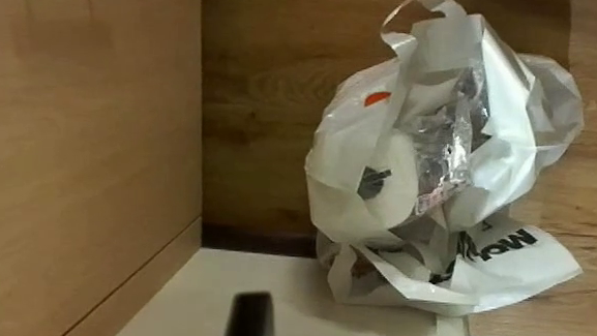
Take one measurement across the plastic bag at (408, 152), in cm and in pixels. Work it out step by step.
True size: about 37.6 cm
Edge pixels: (311, 151), (559, 156)
Size in the image = sqrt((559 - 311)^2 + (156 - 151)^2) = 248 px
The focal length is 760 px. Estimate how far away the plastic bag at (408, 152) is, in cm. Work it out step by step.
Distance from the camera = focal length * true size / size in the image = 760 * 37.6 / 248 = 115.2 cm
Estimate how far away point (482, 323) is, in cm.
158.7
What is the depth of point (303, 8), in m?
1.391
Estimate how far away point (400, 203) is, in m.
1.026
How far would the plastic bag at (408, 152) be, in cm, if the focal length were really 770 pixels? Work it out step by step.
Distance from the camera = focal length * true size / size in the image = 770 * 37.6 / 248 = 116.7 cm
